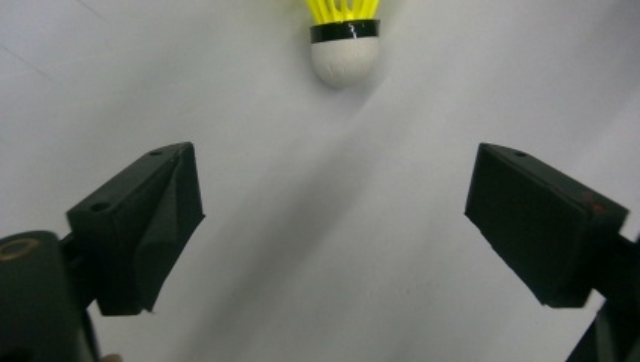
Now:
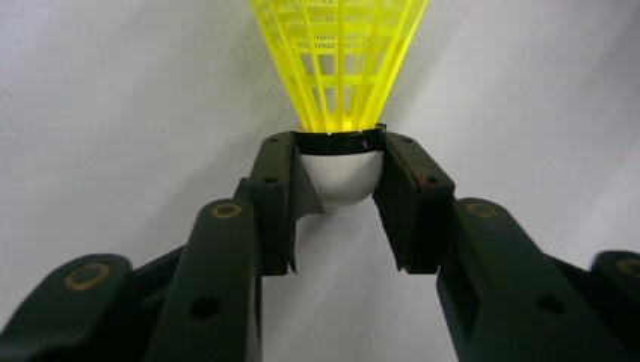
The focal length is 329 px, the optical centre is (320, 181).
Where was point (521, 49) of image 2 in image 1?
out of view
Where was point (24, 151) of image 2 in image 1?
[115, 66]
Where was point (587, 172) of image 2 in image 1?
[588, 109]
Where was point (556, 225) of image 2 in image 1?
[556, 154]
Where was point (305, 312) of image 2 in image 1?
[339, 214]
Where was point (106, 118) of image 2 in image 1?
[180, 41]
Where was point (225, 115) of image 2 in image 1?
[277, 42]
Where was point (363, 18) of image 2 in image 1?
out of view
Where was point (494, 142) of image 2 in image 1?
[505, 77]
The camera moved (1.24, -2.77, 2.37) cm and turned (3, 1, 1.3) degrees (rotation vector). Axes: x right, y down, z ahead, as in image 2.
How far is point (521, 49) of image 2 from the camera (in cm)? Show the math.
Same point in image 1: out of view, so can't triangulate
Estimated depth: about 14.2 cm
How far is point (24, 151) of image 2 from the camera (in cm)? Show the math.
Same point in image 1: (115, 66)
Lens distortion: small
With the camera's turn undone = (115, 66) rotated by (-3, -1, -1.3) degrees = (108, 89)
Shift in x = 108 - 24 = 84 px
Pixels from centre = 108 - 320 = -212 px
Depth = (focal length * move right - pixels from centre * move ahead) / shift = (329 * 1.24 - (-212) * 2.37) / 84 = (407.96 - (-502.44)) / 84 = 910.4 / 84 = 10.8 cm
